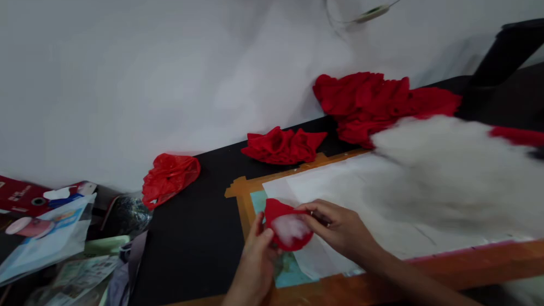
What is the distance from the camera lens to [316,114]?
2.201ft

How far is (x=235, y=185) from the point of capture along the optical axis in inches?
20.47

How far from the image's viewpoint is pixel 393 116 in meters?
0.501

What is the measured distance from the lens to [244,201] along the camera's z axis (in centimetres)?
46.8

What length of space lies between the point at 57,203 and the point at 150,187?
467mm

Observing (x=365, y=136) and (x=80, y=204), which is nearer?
(x=365, y=136)

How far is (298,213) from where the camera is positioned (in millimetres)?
302

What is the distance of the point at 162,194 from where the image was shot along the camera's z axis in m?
0.523

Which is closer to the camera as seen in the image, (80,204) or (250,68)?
(250,68)

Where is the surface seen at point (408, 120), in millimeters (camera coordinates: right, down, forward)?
(309, -100, 461)

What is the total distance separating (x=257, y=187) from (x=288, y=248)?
0.748ft

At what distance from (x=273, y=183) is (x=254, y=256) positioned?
26.2cm

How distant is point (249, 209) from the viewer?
442 millimetres

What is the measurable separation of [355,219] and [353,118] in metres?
0.394

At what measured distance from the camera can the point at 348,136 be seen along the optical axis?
0.517 m

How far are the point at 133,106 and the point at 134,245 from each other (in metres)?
0.592

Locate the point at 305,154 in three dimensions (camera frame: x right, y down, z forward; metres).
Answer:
(0.093, 0.005, 0.517)

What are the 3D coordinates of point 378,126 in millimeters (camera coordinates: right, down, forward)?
(260, -86, 482)

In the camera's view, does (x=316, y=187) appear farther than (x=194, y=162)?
No

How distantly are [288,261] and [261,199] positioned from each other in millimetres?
176

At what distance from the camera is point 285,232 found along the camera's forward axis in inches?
11.76
